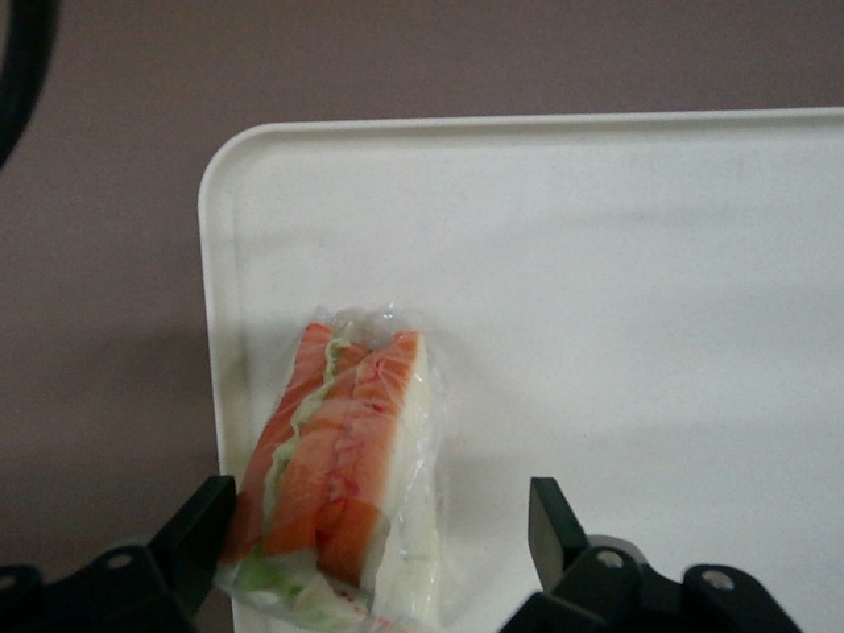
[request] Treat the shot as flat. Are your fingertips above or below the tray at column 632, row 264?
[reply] Below.
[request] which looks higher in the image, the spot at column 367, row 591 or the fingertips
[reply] The fingertips.
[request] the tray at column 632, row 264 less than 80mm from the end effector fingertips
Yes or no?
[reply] no
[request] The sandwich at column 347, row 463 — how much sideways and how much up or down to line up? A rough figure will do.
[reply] 11mm left and 12mm up.
